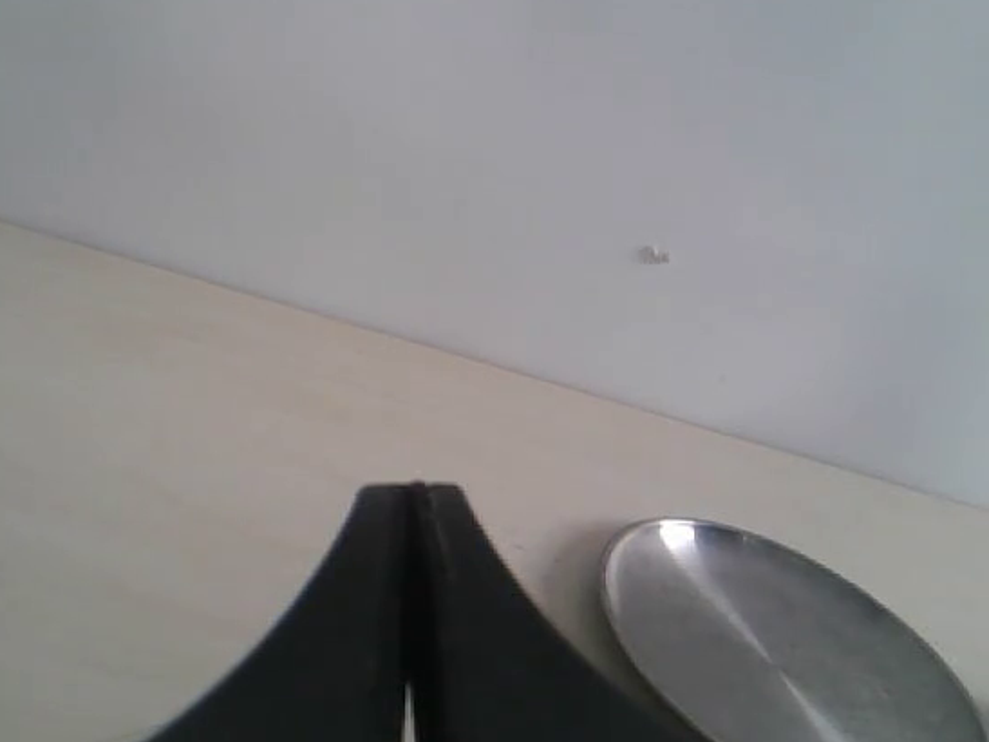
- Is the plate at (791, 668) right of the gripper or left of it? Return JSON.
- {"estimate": "right"}
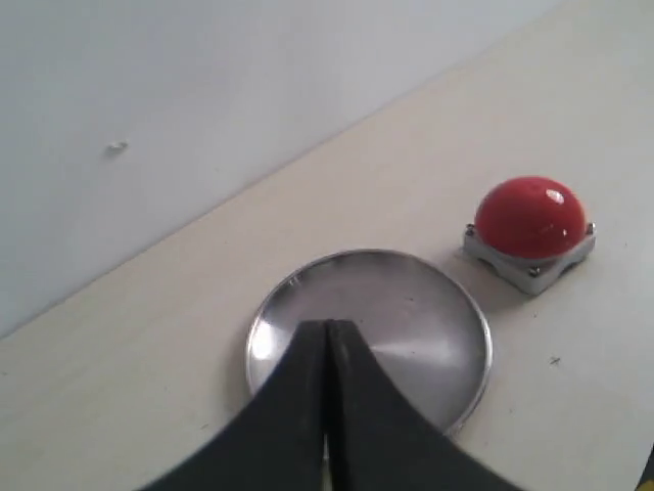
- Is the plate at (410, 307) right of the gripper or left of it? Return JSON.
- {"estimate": "right"}
